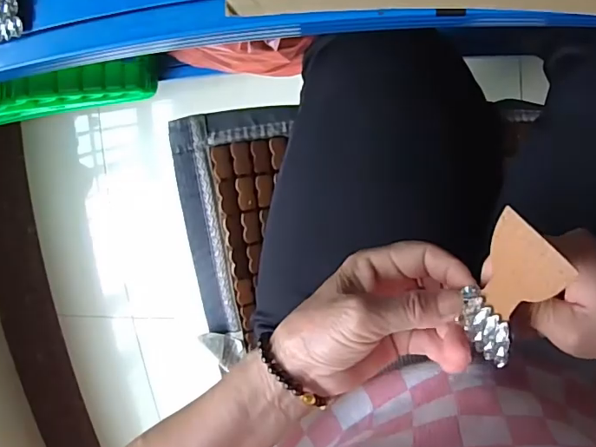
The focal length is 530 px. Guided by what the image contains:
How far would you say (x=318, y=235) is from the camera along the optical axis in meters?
0.43

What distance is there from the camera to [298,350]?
28.1 centimetres

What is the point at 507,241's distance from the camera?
0.24m

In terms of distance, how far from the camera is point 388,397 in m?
0.31

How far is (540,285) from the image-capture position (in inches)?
9.03
